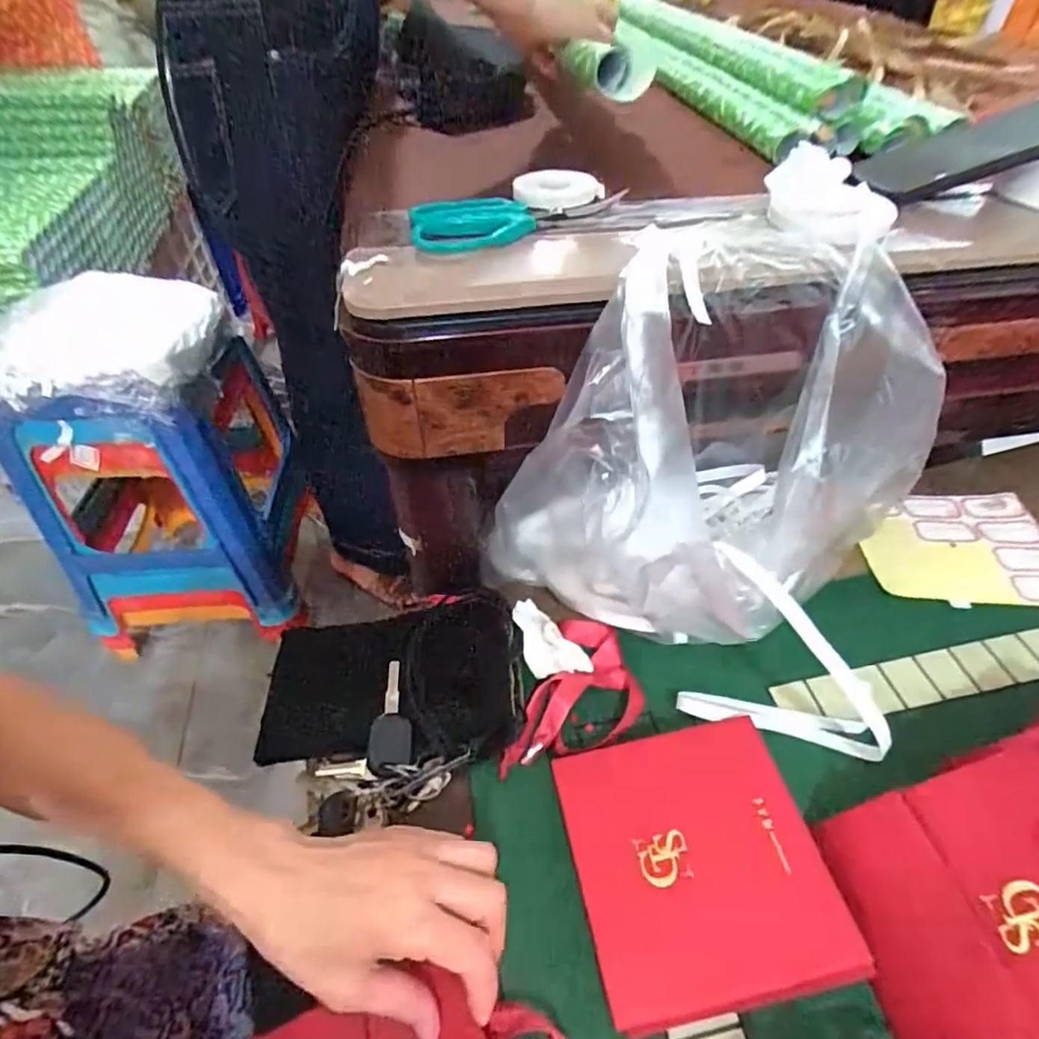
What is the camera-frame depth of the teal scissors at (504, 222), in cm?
42.0
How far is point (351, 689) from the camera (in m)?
0.434
